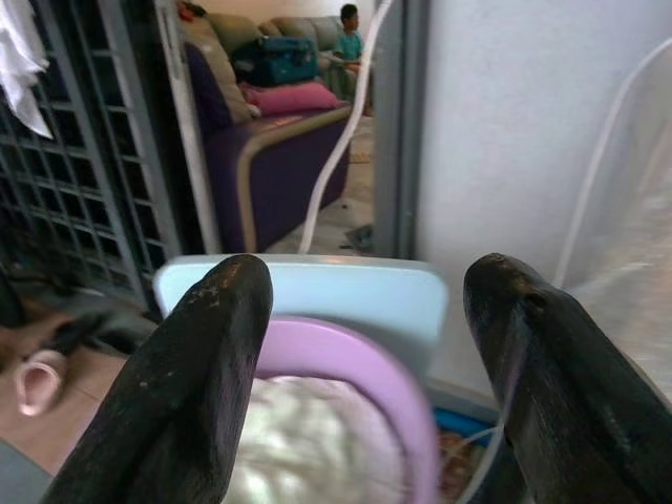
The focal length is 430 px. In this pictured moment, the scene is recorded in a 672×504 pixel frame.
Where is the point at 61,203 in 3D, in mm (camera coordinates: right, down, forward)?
(-890, -156, 1359)

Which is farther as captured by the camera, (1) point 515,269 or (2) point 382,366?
(2) point 382,366

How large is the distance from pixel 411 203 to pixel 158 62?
0.760m

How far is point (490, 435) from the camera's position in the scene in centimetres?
92.3

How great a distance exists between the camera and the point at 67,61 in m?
1.027

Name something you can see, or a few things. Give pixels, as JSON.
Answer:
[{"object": "person", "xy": [347, 36]}]

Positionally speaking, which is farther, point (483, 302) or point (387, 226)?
point (387, 226)

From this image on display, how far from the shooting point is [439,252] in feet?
2.838

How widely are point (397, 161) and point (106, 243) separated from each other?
104.7 cm

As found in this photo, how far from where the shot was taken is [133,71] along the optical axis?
1.006 m

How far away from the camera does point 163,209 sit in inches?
45.60

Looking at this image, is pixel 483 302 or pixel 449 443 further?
pixel 449 443

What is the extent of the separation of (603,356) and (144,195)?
4.320 ft

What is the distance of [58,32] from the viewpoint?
3.236 ft

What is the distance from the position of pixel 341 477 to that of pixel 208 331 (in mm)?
346

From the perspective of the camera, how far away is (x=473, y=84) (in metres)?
0.694

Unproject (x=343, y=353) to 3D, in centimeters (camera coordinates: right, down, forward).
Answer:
(0.4, 11.0, 46.4)

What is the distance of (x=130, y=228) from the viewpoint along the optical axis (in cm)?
126.8
